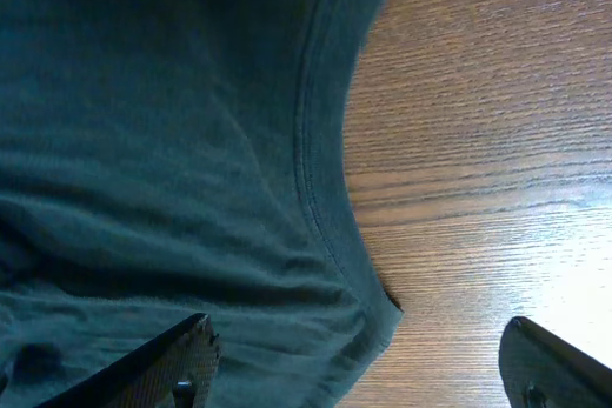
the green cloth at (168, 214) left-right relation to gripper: left
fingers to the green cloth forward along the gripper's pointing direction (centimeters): 11.2
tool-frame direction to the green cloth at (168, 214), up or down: down
